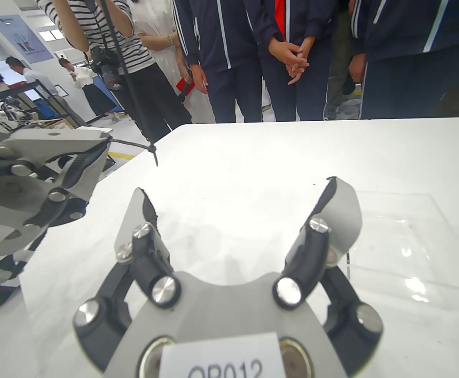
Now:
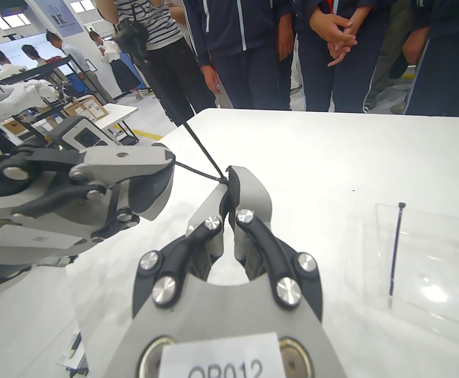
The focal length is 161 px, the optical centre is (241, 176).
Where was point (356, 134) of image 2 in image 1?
[315, 138]
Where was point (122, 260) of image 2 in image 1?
[88, 277]
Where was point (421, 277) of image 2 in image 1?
[371, 249]
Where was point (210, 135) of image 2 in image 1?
[185, 147]
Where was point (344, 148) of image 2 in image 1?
[306, 150]
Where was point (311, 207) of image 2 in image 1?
[280, 202]
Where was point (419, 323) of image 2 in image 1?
[373, 287]
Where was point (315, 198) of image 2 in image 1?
[283, 193]
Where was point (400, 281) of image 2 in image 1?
[354, 253]
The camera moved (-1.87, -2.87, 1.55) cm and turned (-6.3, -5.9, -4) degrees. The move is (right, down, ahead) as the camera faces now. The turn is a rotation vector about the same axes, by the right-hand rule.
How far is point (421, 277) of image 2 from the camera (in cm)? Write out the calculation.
Match in image 1: (371, 249)
Lens distortion: small
Without the rotation = (371, 249) rotated by (6.3, 5.9, 4) degrees = (388, 244)
Shift in x = 388 − 421 = -33 px
Pixels from centre = 388 − 241 = 147 px
Depth = (focal length × move right − pixels from centre × move ahead) / shift = (161 × (-1.87) − 147 × 1.55) / (-33) = (-301.07 − 227.85) / (-33) = -528.92 / (-33) = 16.0 cm
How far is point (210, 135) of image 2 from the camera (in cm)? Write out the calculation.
Match in image 1: (185, 147)
Lens distortion: small
Without the rotation = (185, 147) rotated by (6.3, 5.9, 4) degrees = (204, 126)
Shift in y = 126 − 135 = -9 px, too small to triangulate
Depth by eye ≈ 46.0 cm
